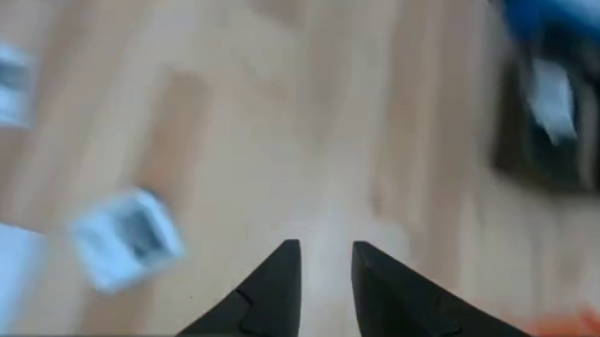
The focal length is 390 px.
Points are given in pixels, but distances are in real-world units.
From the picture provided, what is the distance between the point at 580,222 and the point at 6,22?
0.480 meters

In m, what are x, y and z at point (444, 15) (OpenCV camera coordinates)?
(0.138, -0.146, 0.384)

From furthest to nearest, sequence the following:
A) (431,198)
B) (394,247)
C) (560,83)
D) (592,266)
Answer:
(560,83) > (592,266) > (431,198) > (394,247)

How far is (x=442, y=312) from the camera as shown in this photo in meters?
0.065

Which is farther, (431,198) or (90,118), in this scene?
(431,198)

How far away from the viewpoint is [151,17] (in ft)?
0.969

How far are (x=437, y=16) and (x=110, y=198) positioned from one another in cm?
32.8

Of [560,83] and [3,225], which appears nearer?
[3,225]

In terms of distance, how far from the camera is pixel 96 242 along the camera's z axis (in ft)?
0.771

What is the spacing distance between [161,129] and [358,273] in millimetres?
213

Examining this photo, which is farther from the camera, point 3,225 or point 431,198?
point 431,198

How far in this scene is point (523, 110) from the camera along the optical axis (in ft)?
1.022

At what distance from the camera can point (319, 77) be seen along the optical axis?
32.1cm

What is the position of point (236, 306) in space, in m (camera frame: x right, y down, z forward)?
(-0.011, 0.024, 0.066)

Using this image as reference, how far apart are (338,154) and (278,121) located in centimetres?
5.2

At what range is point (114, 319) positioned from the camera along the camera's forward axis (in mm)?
225

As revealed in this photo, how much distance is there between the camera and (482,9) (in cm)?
40.2

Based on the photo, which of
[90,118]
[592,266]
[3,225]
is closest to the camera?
[3,225]

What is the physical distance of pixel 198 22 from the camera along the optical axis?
12.03 inches

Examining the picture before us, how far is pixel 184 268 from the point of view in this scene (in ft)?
0.804

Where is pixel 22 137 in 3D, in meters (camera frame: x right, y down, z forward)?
(-0.175, -0.020, 0.242)

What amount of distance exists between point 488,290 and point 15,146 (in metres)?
0.348

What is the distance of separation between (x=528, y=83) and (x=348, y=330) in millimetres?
240
